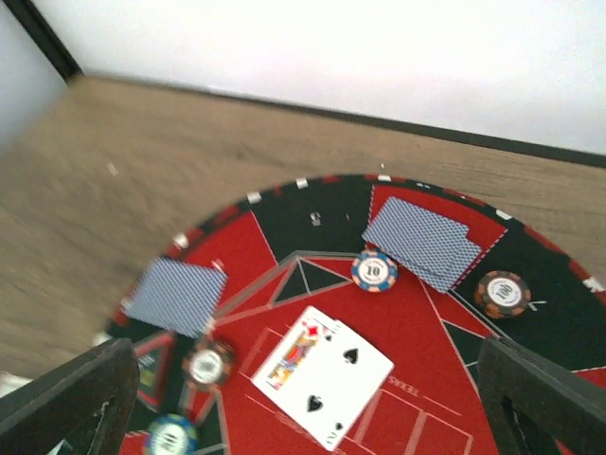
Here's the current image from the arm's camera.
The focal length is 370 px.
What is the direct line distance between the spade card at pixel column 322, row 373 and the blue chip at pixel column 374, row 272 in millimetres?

102

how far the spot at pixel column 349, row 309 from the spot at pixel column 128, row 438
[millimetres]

217

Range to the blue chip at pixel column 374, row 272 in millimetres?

345

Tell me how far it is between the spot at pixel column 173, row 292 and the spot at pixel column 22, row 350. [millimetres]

162

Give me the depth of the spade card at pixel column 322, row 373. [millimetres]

310

